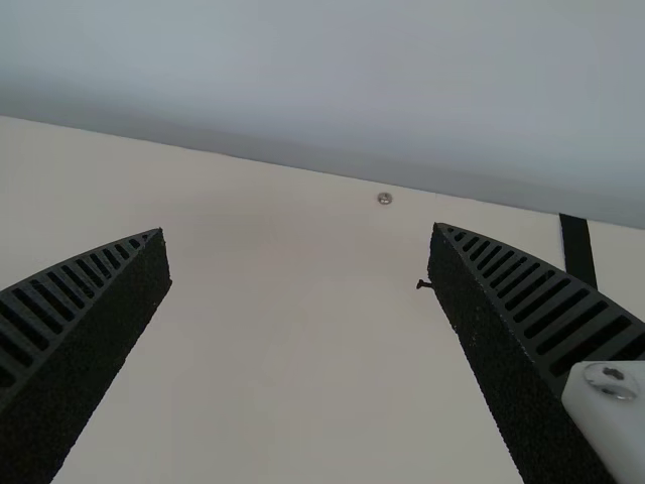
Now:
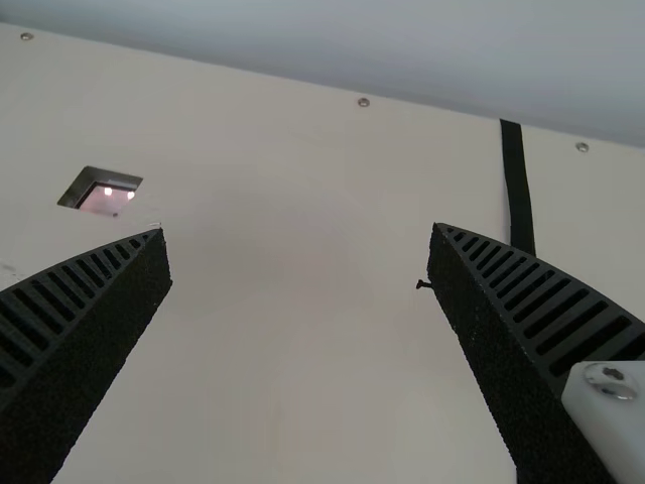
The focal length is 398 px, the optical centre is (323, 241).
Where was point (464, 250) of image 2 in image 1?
on the gripper
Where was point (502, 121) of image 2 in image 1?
[562, 215]
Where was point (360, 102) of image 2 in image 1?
[381, 198]
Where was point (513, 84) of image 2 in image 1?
[576, 168]
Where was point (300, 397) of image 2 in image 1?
out of view
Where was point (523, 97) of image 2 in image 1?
[589, 182]
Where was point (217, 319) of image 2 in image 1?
out of view
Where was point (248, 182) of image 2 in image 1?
[238, 334]
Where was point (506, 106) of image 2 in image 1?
[565, 191]
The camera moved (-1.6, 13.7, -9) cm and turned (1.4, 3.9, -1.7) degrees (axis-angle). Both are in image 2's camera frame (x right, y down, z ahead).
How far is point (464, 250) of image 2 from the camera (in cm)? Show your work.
In image 1: it moves with the camera, so can't triangulate
Estimated depth ≈ 10.6 cm
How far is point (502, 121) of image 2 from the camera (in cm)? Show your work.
In image 1: (562, 215)
Lens distortion: small
Without the rotation = (562, 215) rotated by (-1.4, -3.9, 1.7) degrees = (527, 232)
Disparity in y = 232 - 121 = 111 px
Pixels from centre = 232 - 241 = -9 px
Depth = (focal length · move down - pixels from centre · move ahead) / disparity = (398 · 13.7 - (-9) · (-9)) / 111 = (5452.6 - 81) / 111 = 5371.6 / 111 = 48.4 cm
